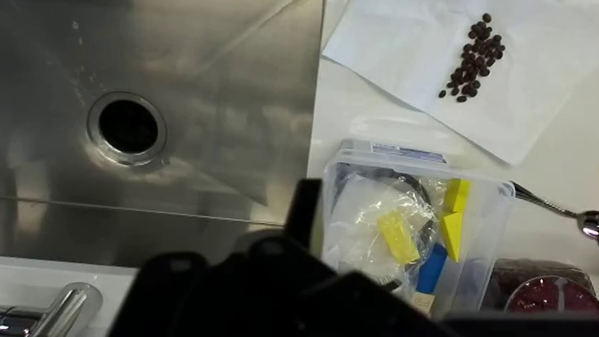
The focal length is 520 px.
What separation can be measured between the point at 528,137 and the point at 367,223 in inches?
8.73

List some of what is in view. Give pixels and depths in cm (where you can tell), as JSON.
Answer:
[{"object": "clear plastic bin", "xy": [489, 222]}, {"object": "white paper sheet", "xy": [394, 17], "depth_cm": 55.0}]

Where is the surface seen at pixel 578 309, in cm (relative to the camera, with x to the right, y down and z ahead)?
(32.0, 16.3, 56.9)

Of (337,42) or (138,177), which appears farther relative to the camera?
(138,177)

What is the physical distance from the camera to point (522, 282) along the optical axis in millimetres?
617

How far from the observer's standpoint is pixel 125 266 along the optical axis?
0.715m

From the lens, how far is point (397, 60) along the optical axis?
0.570 meters

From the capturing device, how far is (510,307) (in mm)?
595

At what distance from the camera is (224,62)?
588 millimetres

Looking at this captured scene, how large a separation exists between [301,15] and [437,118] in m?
0.197

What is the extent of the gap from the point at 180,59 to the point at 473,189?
1.238ft

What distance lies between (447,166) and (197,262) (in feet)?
1.700

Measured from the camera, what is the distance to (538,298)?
1.931 ft

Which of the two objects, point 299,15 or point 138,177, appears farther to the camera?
point 138,177

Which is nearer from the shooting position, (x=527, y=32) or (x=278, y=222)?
(x=527, y=32)

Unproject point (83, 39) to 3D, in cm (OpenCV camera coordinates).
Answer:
(-23.2, -14.1, 58.9)

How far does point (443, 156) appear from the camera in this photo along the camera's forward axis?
24.21 inches

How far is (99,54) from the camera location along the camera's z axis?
0.595 m
